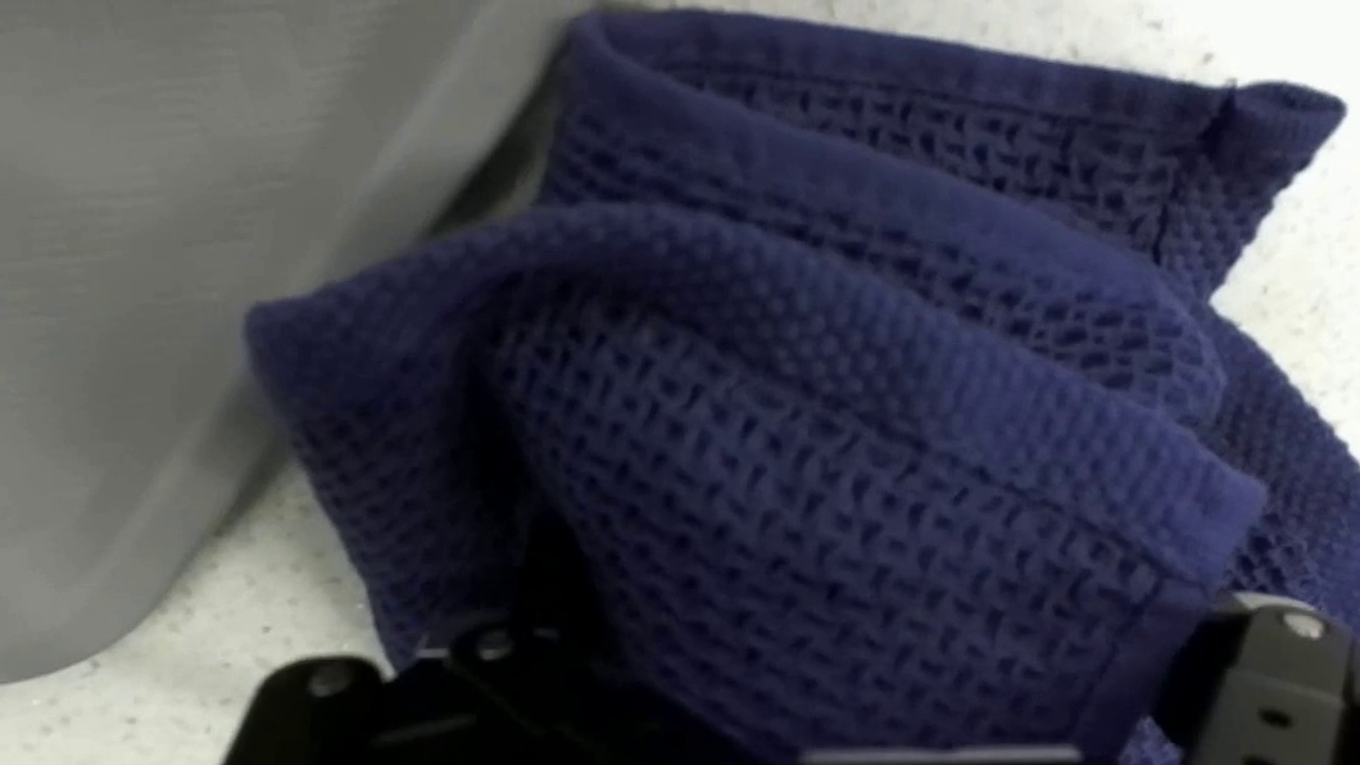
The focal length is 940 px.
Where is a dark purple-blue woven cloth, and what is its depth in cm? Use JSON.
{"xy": [834, 351], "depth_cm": 11.0}
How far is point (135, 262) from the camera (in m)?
0.150
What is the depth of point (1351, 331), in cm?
16.7
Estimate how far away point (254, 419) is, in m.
0.149
